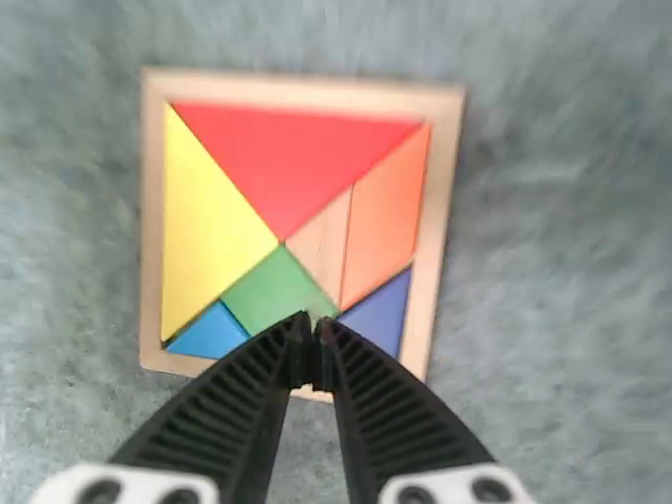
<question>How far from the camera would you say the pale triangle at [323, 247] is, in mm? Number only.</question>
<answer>193</answer>
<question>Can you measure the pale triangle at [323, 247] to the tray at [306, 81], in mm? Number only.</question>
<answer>65</answer>
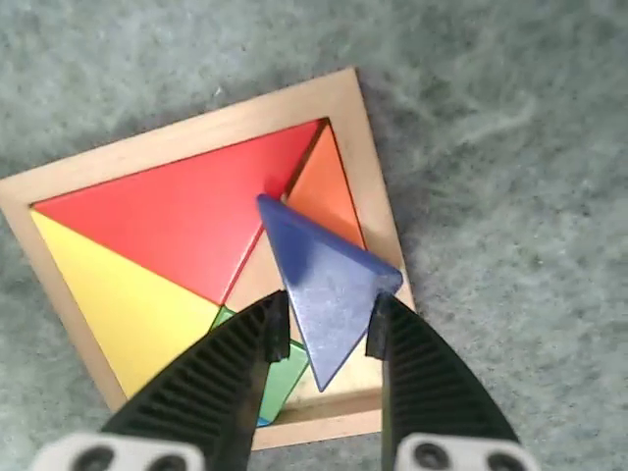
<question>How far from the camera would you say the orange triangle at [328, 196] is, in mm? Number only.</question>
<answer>134</answer>
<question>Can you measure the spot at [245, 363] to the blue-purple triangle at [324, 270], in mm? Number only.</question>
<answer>43</answer>
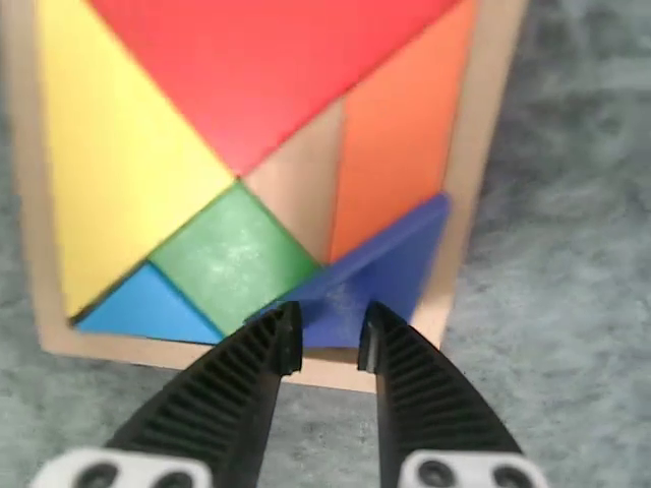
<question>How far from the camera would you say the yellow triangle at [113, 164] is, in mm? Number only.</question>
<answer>125</answer>
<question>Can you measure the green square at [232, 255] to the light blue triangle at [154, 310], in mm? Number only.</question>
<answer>32</answer>
